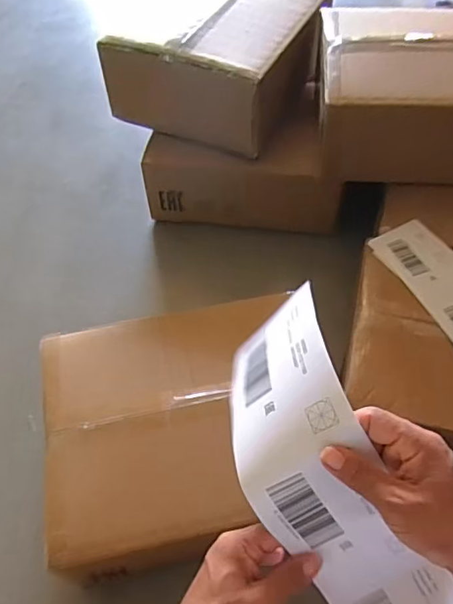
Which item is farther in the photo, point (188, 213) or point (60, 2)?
point (60, 2)

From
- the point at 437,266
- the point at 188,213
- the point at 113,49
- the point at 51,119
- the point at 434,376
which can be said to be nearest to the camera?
the point at 434,376

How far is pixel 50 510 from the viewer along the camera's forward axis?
60.3 centimetres

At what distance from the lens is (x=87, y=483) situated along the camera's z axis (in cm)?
62.5

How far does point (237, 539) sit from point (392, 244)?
581mm

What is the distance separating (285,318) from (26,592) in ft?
1.81

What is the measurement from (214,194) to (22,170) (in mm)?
472

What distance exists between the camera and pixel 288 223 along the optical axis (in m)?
1.07

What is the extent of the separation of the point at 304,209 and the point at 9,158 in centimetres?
68.7

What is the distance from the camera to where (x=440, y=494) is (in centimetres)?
32.8

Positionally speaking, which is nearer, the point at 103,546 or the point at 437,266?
the point at 103,546

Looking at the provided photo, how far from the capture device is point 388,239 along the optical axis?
2.748ft

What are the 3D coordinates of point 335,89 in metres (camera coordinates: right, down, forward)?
(0.168, -0.326, 0.814)

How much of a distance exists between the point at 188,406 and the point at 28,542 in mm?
312

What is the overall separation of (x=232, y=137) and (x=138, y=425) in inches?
21.59

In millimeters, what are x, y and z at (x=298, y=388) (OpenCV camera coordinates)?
(55, 66, 388)

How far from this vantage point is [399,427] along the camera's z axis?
349 mm

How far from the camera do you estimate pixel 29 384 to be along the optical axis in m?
0.87

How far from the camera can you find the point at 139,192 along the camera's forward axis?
44.58 inches

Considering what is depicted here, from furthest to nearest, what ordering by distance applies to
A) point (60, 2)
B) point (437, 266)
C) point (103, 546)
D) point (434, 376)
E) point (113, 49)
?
point (60, 2) > point (113, 49) > point (437, 266) > point (434, 376) > point (103, 546)

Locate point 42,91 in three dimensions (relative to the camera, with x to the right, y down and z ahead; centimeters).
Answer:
(-47.0, -53.4, 134.3)

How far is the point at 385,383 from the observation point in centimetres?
70.7

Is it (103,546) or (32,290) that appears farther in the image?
(32,290)
